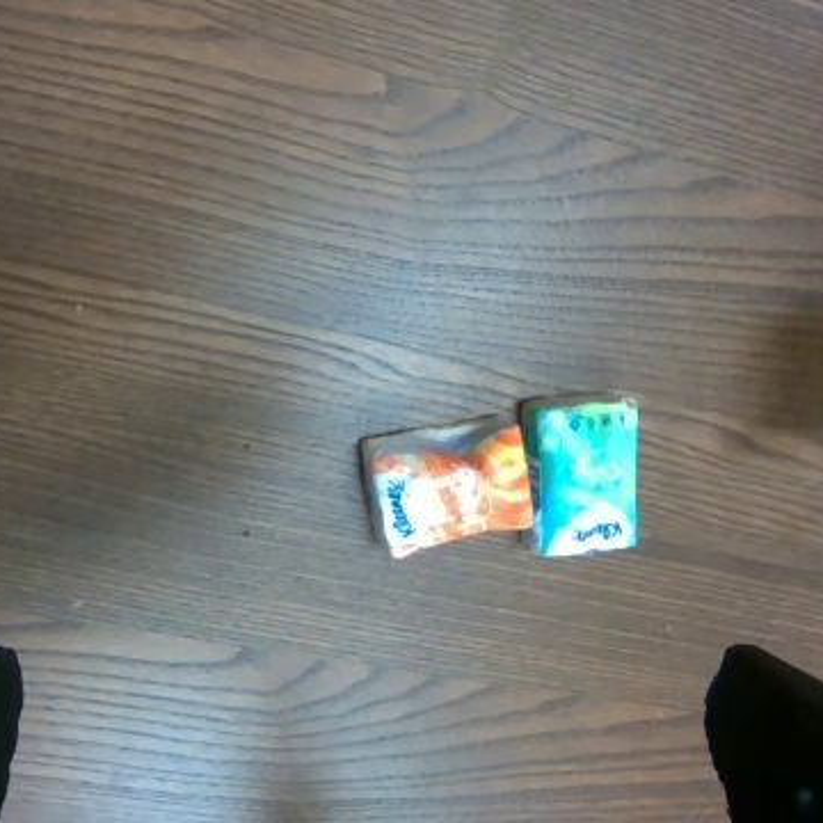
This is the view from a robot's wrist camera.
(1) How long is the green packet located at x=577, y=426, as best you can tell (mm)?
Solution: 76 millimetres
